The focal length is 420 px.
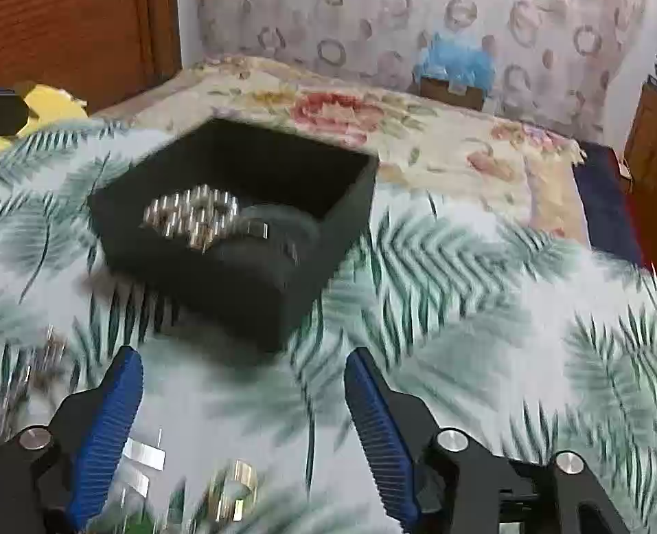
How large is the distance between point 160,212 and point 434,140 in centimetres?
98.1

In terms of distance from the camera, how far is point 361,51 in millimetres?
1908

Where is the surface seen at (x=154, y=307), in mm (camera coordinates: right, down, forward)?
(-98, 24, 225)

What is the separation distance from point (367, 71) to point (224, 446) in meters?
2.09

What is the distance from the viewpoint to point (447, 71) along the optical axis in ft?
5.77

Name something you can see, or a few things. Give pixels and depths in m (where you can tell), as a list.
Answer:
- palm-leaf cloth [487, 324]: 0.239 m
- black open box [315, 173]: 0.276 m
- dark bangle [281, 228]
- silver chain [20, 393]
- silver bead bracelet [188, 211]
- gold ring [234, 487]

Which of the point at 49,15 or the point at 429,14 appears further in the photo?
the point at 429,14

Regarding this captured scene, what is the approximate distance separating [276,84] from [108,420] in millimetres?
1348

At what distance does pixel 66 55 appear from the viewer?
87.4cm

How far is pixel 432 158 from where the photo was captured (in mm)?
1017

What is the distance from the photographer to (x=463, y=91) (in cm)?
169.3

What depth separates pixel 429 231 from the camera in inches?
11.62

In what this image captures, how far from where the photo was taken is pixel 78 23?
867 millimetres

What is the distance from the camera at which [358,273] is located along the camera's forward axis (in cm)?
26.1

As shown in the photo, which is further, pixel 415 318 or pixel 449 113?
pixel 449 113

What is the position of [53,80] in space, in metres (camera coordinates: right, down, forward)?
(-0.705, -0.499, 0.865)

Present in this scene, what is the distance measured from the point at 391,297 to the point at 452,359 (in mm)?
53
